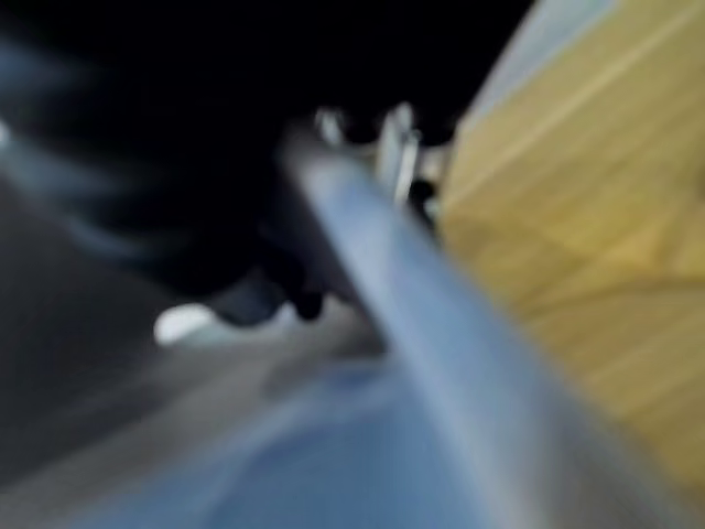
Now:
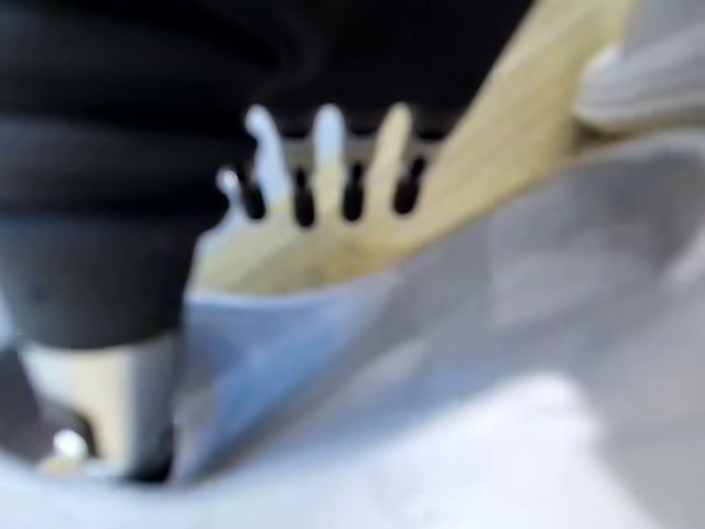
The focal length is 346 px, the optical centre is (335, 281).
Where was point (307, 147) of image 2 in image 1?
moved
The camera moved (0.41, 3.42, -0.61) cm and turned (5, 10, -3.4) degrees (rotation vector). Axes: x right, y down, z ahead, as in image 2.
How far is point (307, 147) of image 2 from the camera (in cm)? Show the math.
Same point in image 1: it moved, so can't triangulate
Depth ~ 10.5 cm
